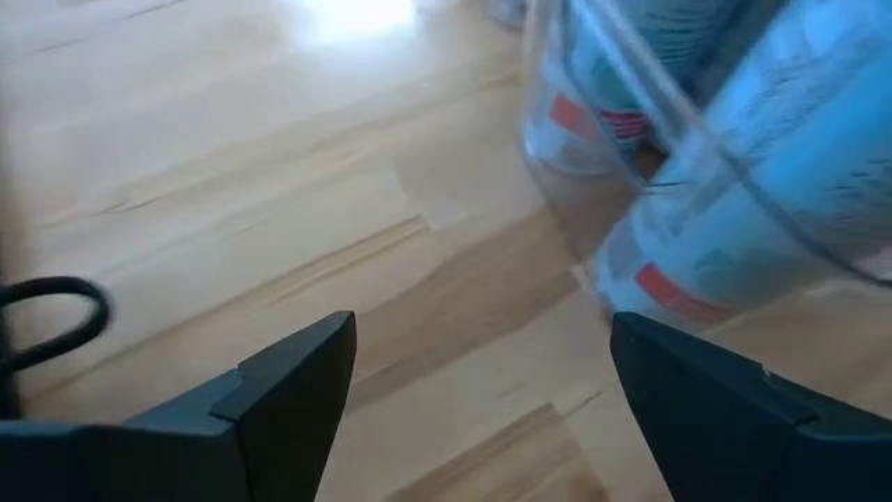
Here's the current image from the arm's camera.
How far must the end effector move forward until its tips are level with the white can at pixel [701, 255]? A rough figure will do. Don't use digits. Thirty-one millimetres
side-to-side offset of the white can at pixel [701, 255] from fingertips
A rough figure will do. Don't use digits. Right: sixty-six millimetres
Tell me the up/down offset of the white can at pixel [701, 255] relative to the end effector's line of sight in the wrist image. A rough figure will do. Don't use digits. Up: nine millimetres
